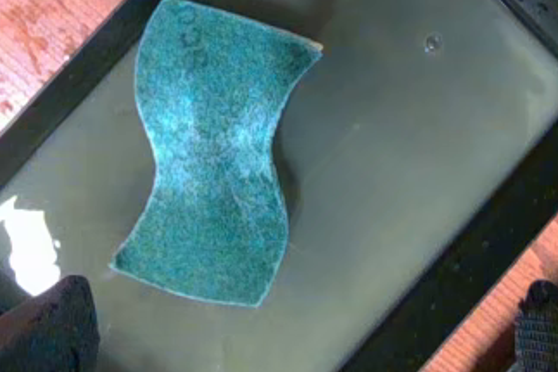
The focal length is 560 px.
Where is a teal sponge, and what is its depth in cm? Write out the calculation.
Location: (213, 151)
Edges: (185, 297), (236, 14)
Span in the image = √((236 - 185)² + (297 - 14)²) = 288 px
Physical span ≈ 11.7 cm
Depth = focal length · physical span / span in the image = 560 · 11.7 / 288 = 22.8 cm
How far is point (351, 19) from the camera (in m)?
0.259
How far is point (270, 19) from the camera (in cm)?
25.4
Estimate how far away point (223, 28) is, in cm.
21.9
